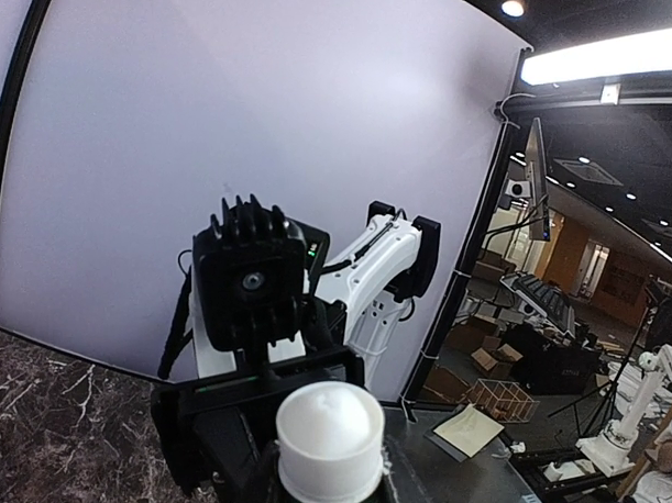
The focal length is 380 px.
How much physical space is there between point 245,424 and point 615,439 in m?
1.056

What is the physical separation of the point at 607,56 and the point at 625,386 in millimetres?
3783

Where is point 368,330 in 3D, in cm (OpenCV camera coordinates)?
(4.6, 10.8, 51.4)

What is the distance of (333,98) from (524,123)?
15.75 inches

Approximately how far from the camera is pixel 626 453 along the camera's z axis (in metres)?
0.686

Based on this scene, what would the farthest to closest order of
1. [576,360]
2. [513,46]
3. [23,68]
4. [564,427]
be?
[576,360]
[564,427]
[513,46]
[23,68]

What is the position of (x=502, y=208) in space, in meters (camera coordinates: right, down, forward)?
(0.363, -0.095, 0.769)

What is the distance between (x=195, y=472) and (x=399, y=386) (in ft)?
2.527

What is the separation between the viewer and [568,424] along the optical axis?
8.365 ft

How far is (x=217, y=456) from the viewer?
0.403 ft

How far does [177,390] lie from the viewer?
0.494 ft

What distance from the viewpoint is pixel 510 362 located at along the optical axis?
310.1 cm

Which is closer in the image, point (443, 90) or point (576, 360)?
point (443, 90)

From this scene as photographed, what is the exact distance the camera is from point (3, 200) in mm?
563

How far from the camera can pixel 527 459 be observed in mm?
74

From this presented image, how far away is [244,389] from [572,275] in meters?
4.699

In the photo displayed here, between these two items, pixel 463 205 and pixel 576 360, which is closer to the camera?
pixel 463 205

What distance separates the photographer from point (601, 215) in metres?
3.839

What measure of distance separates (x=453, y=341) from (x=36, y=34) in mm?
3670

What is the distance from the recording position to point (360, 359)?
18.3 centimetres

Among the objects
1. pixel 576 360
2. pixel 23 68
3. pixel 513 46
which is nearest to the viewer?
pixel 23 68

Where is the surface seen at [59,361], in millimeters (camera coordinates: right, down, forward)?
(-524, 211, 564)

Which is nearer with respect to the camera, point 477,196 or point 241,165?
point 241,165
